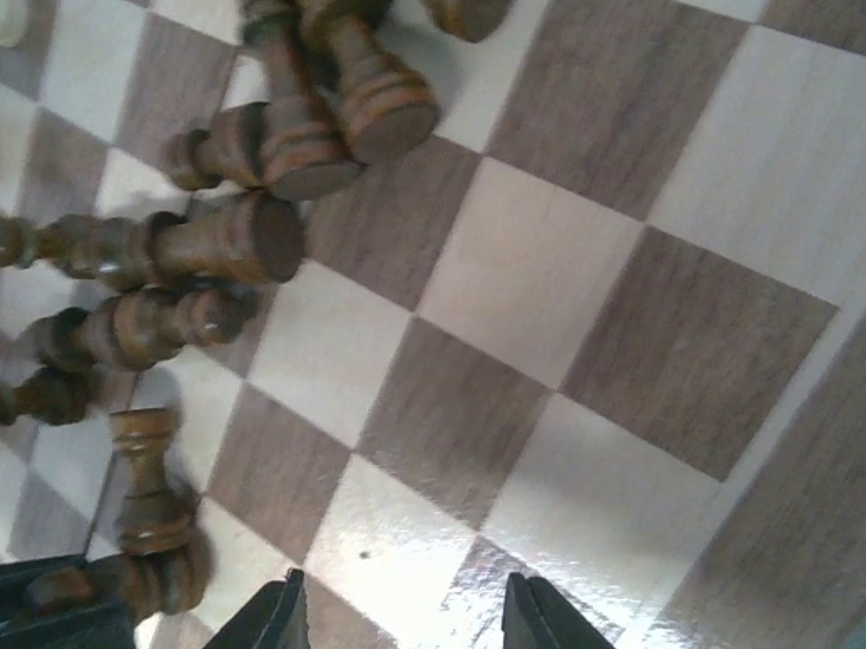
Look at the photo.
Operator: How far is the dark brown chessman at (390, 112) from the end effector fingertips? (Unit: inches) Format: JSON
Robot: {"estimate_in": 3.0}
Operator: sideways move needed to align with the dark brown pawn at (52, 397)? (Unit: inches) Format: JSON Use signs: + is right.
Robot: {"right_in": -3.4}
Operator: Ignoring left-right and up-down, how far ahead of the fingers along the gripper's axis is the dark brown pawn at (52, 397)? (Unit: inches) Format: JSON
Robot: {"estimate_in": 2.8}
